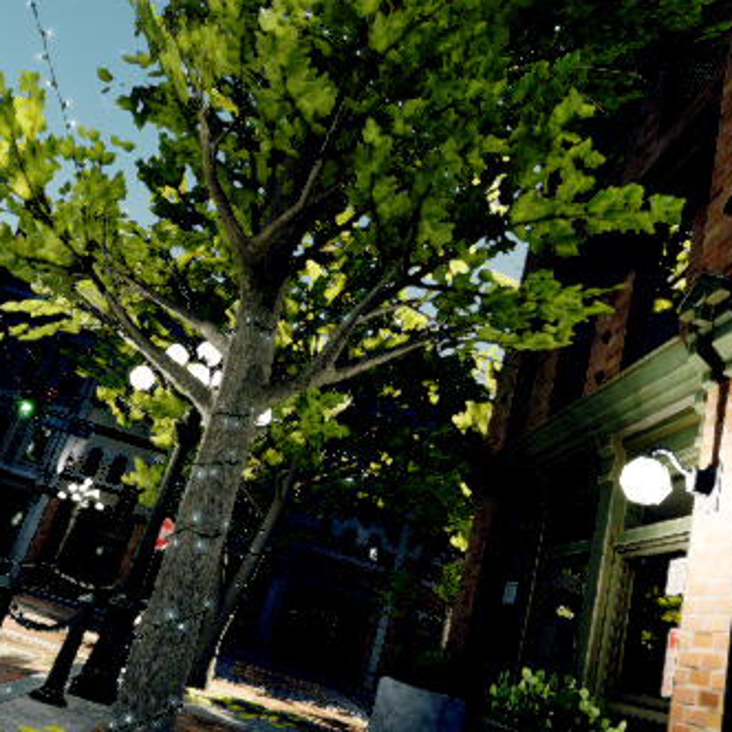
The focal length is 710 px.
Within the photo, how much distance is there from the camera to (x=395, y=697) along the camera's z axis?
7970 millimetres

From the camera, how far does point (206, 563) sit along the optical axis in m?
3.94

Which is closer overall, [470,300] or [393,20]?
[393,20]

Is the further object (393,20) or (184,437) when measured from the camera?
(184,437)

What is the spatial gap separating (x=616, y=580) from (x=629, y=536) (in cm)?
44

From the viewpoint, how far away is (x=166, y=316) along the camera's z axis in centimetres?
2847

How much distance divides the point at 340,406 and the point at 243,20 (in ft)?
31.4

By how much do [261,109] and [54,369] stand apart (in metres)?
25.9

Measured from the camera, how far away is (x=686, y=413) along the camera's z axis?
5.70 m

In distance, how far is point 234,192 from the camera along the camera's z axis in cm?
424

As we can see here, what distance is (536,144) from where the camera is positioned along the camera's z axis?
11.6 ft

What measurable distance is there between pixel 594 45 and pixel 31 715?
632 cm

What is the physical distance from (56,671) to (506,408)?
6.68 meters

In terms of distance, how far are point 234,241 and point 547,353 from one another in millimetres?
6556

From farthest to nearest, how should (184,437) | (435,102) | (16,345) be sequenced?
1. (16,345)
2. (184,437)
3. (435,102)

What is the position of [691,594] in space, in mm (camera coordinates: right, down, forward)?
(2090, 1498, 4729)

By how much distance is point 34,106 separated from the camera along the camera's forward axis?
4539mm

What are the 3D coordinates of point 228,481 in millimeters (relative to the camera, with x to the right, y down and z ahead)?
(-835, 697, 4118)

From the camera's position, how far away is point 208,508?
13.2ft

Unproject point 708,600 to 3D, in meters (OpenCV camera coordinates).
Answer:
(2.11, 1.47, 4.53)

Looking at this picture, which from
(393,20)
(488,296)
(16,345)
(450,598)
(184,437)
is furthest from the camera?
(16,345)

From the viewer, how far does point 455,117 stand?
11.8 ft

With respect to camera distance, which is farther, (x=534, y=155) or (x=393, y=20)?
(x=534, y=155)
